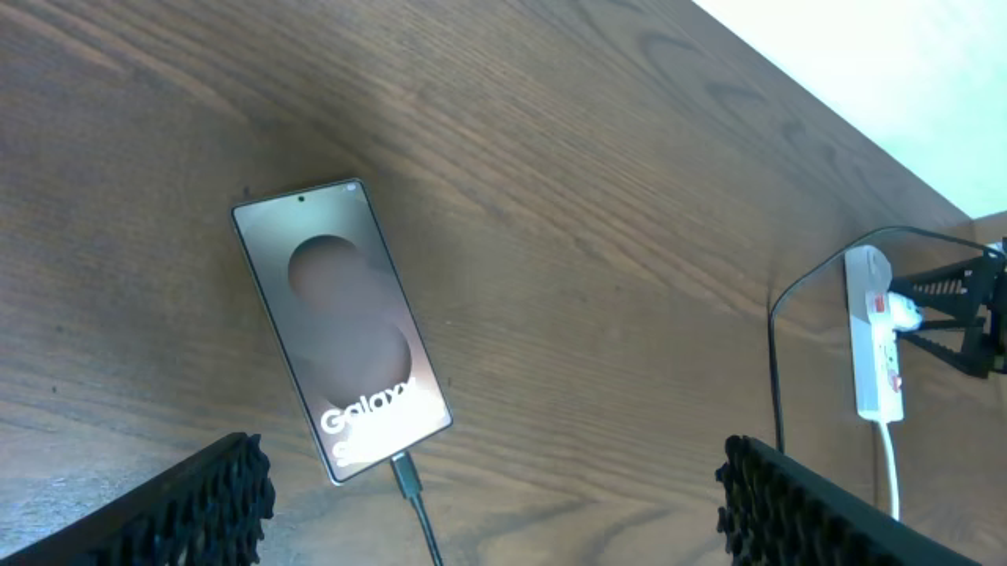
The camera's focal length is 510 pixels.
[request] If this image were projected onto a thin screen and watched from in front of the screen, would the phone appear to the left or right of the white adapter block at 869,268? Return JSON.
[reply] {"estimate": "left"}
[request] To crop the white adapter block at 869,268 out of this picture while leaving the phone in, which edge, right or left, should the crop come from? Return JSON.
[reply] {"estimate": "right"}
